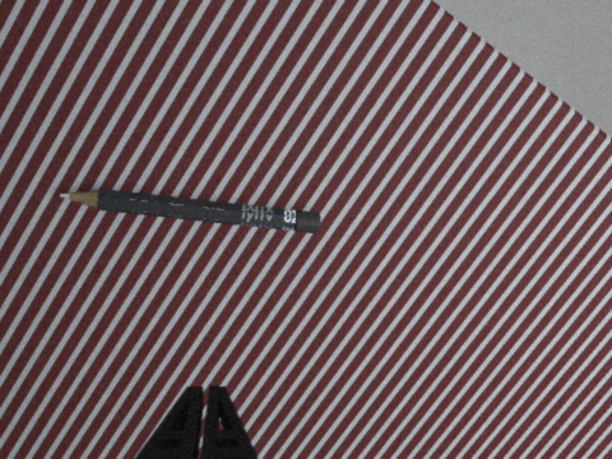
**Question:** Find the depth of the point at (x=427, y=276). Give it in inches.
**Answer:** 12.6

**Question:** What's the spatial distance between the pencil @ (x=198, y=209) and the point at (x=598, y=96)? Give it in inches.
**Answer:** 38.3

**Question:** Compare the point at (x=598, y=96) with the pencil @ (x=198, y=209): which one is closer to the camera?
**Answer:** pencil @ (x=198, y=209)

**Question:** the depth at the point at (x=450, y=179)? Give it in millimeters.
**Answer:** 305

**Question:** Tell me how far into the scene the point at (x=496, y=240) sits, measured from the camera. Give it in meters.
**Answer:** 0.318

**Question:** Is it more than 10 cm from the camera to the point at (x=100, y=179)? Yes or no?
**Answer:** yes

